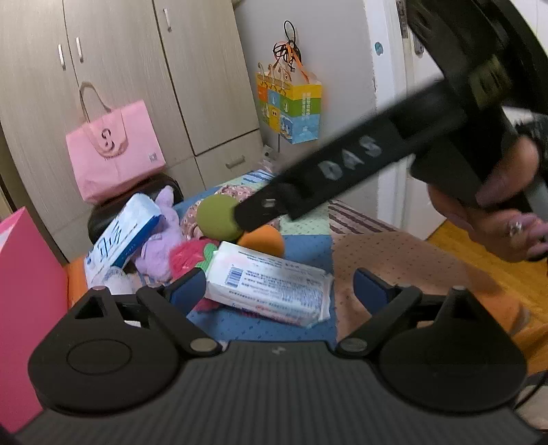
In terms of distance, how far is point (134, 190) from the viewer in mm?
765

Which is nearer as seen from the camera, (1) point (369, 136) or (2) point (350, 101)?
(1) point (369, 136)

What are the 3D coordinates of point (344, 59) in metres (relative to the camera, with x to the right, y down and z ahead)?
(0.189, -0.429, 0.612)

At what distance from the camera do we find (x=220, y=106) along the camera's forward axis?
100.5 cm

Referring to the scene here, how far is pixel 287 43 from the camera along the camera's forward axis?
0.713 meters

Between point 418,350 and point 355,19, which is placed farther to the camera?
point 355,19

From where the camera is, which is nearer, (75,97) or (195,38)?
(75,97)

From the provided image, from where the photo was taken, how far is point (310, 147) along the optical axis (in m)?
0.940

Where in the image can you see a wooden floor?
(496,260)

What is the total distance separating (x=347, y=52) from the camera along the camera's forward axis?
591mm

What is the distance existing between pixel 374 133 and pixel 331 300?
135 millimetres

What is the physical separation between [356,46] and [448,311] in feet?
2.289

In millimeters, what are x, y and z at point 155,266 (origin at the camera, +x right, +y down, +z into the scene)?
(-113, 51, 217)

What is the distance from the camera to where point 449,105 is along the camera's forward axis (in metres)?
0.072

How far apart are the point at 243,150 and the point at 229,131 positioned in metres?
0.117

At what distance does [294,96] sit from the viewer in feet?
2.314

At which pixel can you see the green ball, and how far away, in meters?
[216,216], 0.204 meters

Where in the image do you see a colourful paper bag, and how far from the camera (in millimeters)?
(290, 103), 726 millimeters

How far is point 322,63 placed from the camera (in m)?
0.681

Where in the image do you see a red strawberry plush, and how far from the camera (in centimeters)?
[187, 257], 18.8 centimeters

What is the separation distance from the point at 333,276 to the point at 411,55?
2.321 feet
